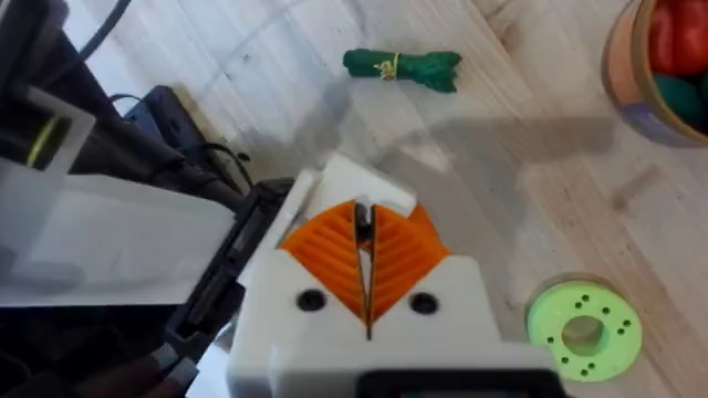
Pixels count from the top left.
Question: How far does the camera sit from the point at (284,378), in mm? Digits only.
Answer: 90

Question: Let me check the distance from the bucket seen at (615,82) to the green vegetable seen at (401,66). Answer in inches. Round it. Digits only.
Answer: 7

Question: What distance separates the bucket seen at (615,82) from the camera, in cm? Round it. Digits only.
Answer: 30

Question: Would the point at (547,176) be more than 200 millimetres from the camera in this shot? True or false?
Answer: true

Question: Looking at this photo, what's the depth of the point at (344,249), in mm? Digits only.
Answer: 142

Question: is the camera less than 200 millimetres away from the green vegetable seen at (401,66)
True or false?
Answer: false

